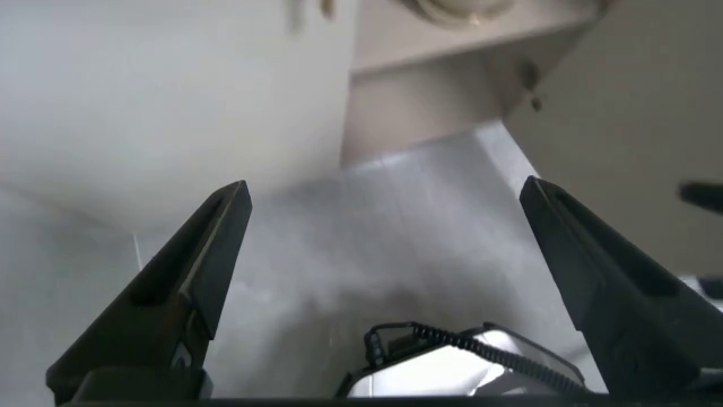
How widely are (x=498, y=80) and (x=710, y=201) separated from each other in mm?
495

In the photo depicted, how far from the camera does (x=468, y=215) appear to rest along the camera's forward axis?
2.760 feet

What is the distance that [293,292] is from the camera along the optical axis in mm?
743

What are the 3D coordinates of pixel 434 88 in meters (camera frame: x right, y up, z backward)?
(0.151, 0.249, -0.763)

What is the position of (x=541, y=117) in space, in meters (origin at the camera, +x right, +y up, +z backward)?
(0.339, 0.172, -0.689)

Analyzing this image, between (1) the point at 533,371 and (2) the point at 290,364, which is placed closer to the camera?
(1) the point at 533,371

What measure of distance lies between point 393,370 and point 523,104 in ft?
1.818

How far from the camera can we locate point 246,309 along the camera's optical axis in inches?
28.47

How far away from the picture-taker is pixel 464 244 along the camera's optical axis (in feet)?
2.708

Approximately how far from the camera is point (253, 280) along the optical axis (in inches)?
28.94

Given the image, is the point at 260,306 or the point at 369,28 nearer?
the point at 369,28

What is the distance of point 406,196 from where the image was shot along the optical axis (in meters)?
0.829

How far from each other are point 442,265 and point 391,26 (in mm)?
516

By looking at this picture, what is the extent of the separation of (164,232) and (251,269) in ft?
0.585

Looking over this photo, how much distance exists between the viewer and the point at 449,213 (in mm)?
836

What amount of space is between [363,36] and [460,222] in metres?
0.512

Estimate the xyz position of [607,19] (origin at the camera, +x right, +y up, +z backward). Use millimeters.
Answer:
(346, 266, -513)

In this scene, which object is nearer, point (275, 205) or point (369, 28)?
point (369, 28)

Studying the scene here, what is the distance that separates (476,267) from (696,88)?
48.8cm

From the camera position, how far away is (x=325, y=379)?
71.9cm

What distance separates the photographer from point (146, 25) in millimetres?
287
